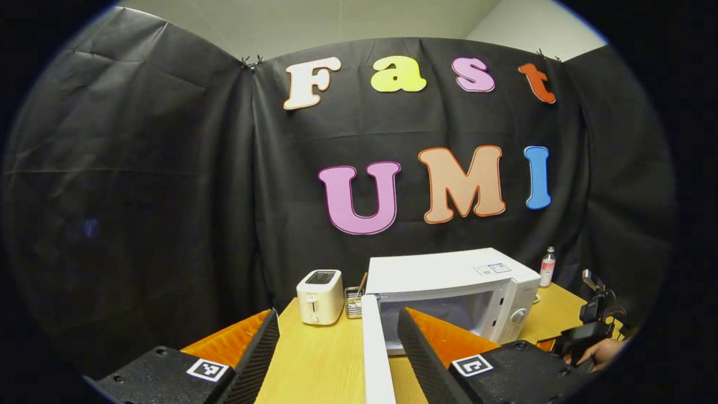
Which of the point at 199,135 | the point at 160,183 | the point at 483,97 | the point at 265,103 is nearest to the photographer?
the point at 160,183

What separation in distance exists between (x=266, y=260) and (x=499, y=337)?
0.883 meters

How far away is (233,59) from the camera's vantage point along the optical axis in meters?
0.820

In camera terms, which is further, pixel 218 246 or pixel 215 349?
pixel 218 246

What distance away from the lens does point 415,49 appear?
83.8cm

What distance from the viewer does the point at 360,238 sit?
844 millimetres

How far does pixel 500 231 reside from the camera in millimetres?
769

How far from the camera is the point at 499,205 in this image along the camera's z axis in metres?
0.760

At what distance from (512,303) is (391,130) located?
0.761 metres

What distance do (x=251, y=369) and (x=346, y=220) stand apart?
0.782m

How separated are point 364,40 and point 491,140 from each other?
0.818 m

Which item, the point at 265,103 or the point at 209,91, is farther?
the point at 265,103

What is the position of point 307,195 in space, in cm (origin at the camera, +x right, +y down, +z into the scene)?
(-20.0, -3.1, 88.0)

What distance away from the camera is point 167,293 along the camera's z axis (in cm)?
40.6

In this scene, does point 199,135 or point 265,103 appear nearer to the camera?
point 199,135

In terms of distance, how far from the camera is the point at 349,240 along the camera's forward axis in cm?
85.2

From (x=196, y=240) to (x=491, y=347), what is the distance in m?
0.747

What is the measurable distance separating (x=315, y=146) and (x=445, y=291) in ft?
2.465

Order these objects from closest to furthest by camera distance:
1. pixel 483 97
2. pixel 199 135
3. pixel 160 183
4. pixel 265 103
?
pixel 160 183 → pixel 199 135 → pixel 483 97 → pixel 265 103

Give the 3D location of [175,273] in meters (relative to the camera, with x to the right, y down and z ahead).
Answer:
(-0.504, 0.223, 0.458)

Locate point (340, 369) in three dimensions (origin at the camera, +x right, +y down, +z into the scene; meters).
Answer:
(-0.032, 0.452, 0.409)

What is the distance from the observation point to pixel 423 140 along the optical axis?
2.700 ft

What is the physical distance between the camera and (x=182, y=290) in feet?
1.509
